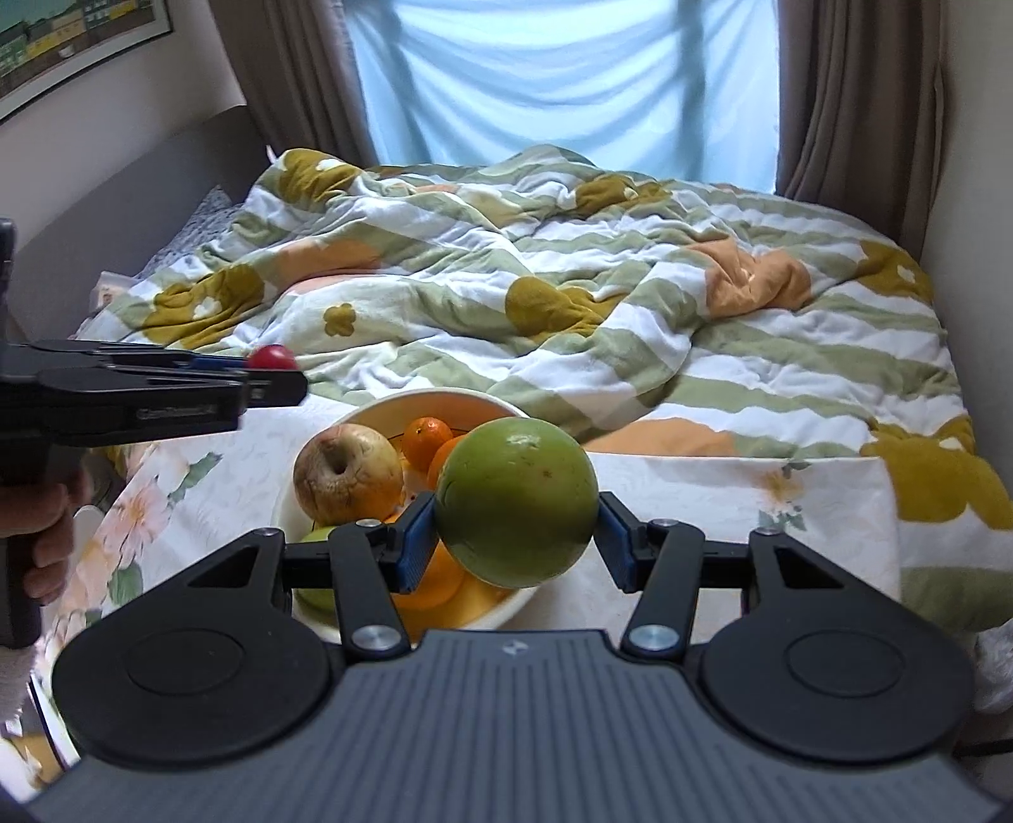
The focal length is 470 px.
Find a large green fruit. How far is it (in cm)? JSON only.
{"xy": [518, 487], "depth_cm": 11.2}
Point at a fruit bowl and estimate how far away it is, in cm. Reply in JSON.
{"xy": [480, 604], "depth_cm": 25.2}
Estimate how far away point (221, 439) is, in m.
0.388
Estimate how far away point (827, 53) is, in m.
0.686
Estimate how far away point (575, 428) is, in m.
0.536
